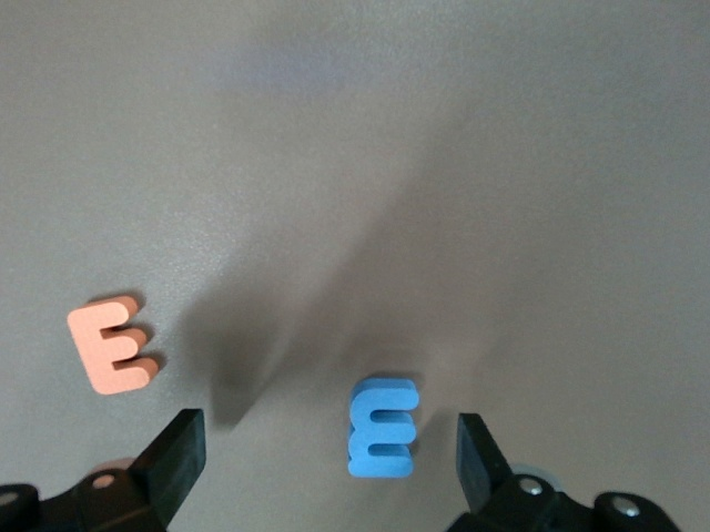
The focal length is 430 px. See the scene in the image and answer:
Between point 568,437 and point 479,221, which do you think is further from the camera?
point 568,437

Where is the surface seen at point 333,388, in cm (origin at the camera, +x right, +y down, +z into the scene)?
(-0.9, 4.3, 15.7)

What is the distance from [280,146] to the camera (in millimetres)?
136

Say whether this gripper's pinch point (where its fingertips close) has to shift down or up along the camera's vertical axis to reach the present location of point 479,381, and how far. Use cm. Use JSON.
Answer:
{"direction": "up", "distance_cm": 2.1}

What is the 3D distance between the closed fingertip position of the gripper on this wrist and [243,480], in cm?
3.9

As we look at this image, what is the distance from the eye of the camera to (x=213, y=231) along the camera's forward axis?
14.2cm

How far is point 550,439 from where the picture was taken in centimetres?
16.5

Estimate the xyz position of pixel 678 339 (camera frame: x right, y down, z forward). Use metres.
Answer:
(0.118, 0.025, 0.157)

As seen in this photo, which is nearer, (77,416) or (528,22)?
(528,22)

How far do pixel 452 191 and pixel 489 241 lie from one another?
0.022 m

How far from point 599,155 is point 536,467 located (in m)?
0.119

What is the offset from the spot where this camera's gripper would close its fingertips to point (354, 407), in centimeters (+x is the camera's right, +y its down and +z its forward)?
(0.9, -1.4, -1.3)

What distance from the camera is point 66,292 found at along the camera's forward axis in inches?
5.70

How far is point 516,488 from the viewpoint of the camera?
0.340 ft

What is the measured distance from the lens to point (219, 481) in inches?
6.49

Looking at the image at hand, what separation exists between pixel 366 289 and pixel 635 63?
0.111m

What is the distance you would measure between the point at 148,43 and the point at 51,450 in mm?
148

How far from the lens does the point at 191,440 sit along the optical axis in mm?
140

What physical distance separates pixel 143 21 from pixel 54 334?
107 mm

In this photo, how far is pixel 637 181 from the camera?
14.2cm

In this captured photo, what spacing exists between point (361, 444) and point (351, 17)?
0.463ft

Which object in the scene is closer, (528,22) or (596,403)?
(528,22)

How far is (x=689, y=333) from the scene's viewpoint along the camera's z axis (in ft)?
0.513

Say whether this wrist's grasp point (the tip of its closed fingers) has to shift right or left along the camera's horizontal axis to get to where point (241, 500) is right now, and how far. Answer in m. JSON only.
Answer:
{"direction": "left", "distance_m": 0.036}

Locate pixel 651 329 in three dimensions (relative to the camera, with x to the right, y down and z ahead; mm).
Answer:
(107, 22, 156)
